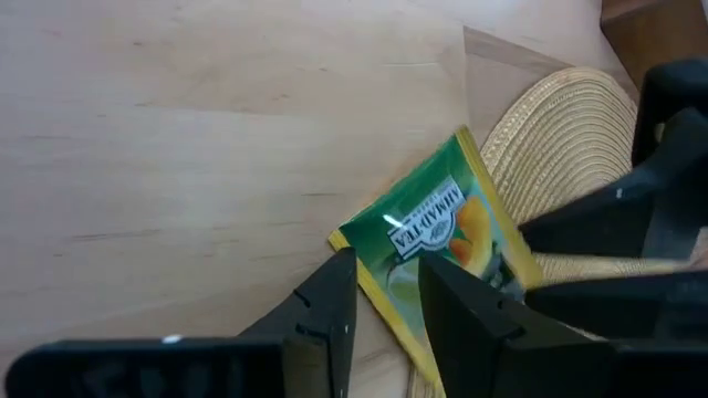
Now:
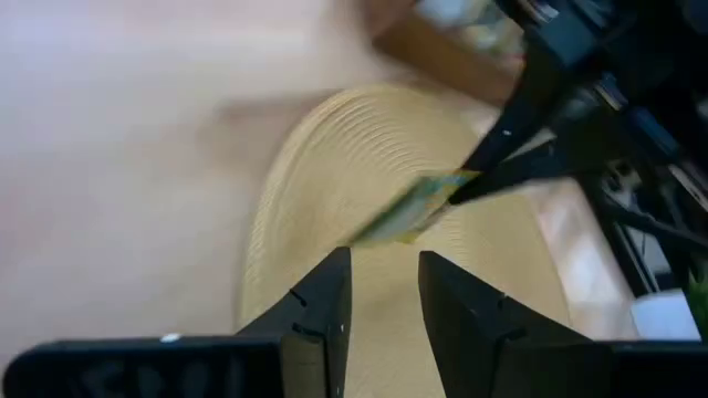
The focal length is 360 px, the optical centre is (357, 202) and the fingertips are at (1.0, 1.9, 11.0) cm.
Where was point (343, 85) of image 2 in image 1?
[574, 61]
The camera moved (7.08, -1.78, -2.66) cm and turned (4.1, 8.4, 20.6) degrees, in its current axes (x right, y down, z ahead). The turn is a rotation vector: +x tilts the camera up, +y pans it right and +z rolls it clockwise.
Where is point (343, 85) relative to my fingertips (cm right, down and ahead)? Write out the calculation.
Same point in image 1: (574, 61)
Lens distortion: small
Corrected for the turn = (574, 61) rotated by (-4.1, -8.4, -20.6) degrees = (452, 45)
Disparity in x = 452 - 343 = 109 px
Pixels from centre = 452 - 357 = 95 px
Depth = (focal length * move right - pixels from centre * move ahead) / disparity = (360 * 7.08 - 95 * (-2.66)) / 109 = (2548.8 - (-252.7)) / 109 = 2801.5 / 109 = 25.7 cm
Right of the camera = (x - centre x) * depth / focal length = (343 - 357) * 25.7 / 360 = -1.0 cm
Down from the camera = (y - centre y) * depth / focal length = (85 - 202) * 25.7 / 360 = -8.4 cm
Offset = (right, down, depth) - fingertips = (-1.0, -8.4, 25.7) - (1.0, 1.9, 11.0) = (-2.0, -10.3, 14.7) cm
Between the fingers? no
